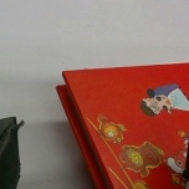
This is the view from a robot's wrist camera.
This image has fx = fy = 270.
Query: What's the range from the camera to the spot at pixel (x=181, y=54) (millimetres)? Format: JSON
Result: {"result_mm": 226}
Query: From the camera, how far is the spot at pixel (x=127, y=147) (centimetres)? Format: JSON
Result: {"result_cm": 10.7}
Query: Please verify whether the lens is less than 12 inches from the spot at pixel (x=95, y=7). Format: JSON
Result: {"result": true}
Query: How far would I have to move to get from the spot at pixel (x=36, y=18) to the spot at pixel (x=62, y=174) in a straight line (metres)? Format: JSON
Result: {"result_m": 0.115}
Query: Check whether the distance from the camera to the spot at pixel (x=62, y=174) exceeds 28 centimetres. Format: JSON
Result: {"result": false}
